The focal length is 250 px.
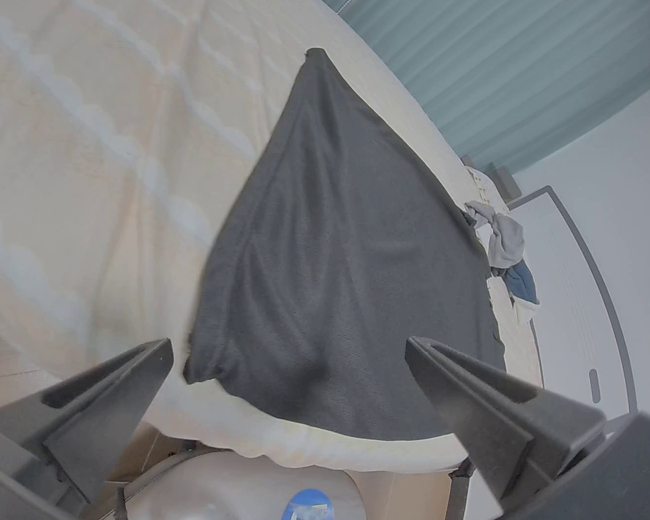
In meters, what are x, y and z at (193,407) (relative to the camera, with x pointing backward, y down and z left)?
(-0.102, 0.072, 0.058)

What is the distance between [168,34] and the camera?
133 mm

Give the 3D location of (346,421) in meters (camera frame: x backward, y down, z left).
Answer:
(-0.155, 0.105, -0.016)

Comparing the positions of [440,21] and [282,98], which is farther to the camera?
[440,21]

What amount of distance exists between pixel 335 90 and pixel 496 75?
1.66 meters

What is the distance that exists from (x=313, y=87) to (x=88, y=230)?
28.4cm

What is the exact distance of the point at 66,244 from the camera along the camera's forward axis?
2.80 inches

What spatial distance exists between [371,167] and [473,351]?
1.003ft

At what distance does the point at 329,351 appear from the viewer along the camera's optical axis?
0.511ft

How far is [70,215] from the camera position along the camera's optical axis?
73 mm

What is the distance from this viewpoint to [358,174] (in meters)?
0.26

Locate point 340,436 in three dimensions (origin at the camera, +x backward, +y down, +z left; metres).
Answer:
(-0.153, 0.116, -0.013)

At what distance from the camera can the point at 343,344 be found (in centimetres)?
16.6

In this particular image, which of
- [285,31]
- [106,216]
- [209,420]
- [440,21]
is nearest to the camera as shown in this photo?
[106,216]

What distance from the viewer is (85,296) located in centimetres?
7.5

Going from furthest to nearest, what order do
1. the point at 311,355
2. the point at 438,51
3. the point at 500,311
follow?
the point at 438,51
the point at 500,311
the point at 311,355

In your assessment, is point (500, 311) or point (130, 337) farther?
point (500, 311)

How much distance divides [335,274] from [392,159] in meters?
0.27

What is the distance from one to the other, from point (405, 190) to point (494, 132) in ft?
5.87

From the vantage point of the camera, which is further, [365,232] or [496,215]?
[496,215]

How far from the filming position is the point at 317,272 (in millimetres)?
167

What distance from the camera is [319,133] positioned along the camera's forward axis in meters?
0.23

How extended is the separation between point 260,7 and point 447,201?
20.08 inches
